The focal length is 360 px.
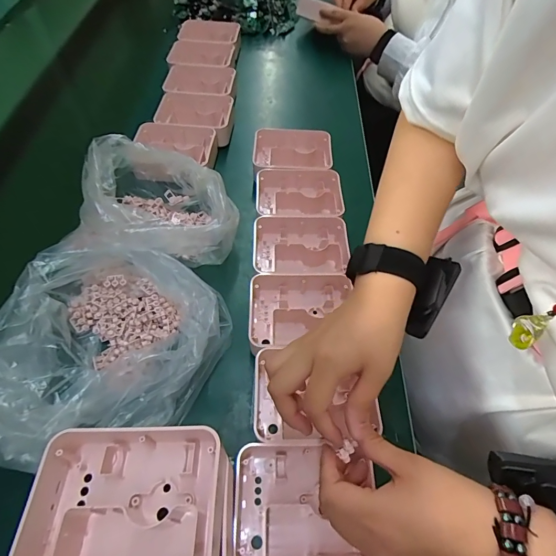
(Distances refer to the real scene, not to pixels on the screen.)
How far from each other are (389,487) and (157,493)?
0.17m

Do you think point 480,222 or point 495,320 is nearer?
point 495,320

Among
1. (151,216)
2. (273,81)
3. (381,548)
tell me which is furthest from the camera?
(273,81)

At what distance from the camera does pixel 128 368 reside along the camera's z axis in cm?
34.4

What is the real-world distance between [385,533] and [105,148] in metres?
0.51

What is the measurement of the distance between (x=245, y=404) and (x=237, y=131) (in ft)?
1.62

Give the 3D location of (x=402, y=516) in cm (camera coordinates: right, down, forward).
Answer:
(7.4, 14.3, 21.5)

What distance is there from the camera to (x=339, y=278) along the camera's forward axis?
45.5 cm

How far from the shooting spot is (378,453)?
0.26 metres

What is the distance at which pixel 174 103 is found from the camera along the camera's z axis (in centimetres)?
64.3

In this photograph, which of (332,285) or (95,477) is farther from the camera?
(332,285)

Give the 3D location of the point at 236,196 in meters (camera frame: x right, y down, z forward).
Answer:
(-0.067, -0.129, 0.572)

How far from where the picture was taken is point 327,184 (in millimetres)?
564

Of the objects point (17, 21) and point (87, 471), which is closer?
point (87, 471)

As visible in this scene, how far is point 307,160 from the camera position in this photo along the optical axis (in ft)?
1.92

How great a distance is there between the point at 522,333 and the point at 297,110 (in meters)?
0.68

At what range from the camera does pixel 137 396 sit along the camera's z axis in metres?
0.36

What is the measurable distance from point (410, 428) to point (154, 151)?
49.3 centimetres

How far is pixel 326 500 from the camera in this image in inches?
9.05

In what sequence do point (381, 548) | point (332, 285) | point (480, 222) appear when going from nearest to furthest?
point (381, 548) < point (480, 222) < point (332, 285)

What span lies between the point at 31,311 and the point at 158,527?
9.69 inches

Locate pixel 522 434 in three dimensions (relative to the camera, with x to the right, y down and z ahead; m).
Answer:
(0.209, 0.133, 0.306)

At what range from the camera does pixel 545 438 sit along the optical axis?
0.968ft
